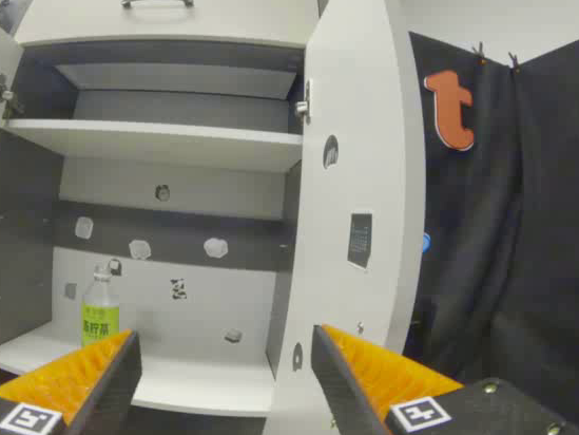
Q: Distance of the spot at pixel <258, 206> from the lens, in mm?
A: 709 mm
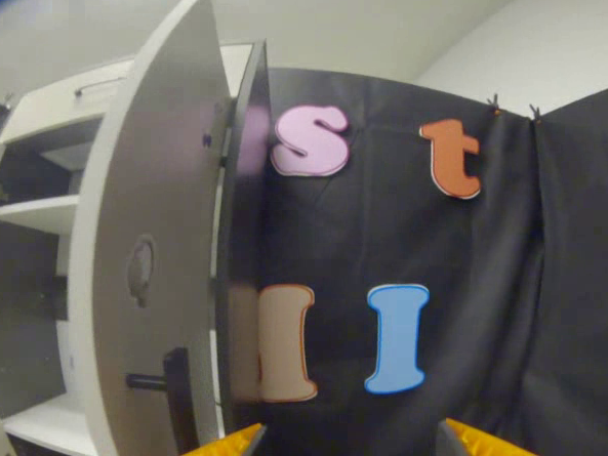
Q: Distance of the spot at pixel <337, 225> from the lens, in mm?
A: 759 mm
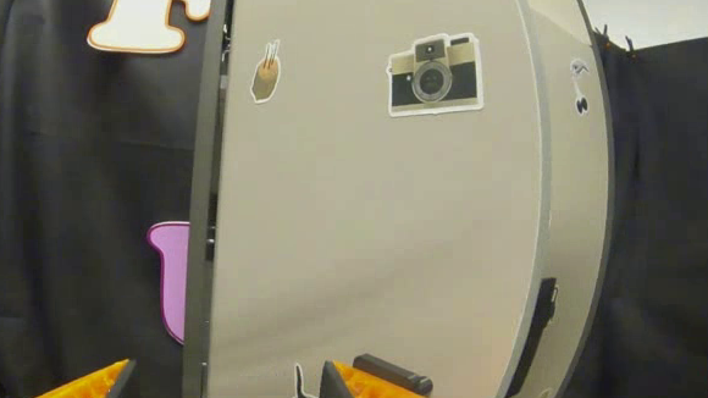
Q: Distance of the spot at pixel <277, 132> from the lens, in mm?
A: 257 mm
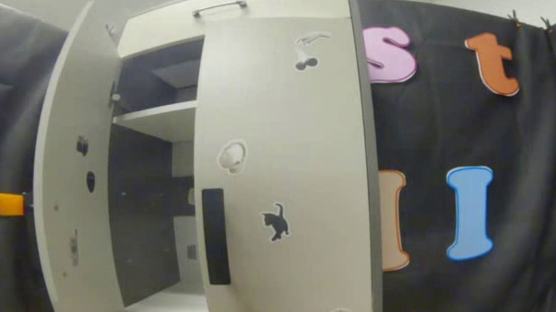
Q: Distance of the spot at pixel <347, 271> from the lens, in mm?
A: 394 mm
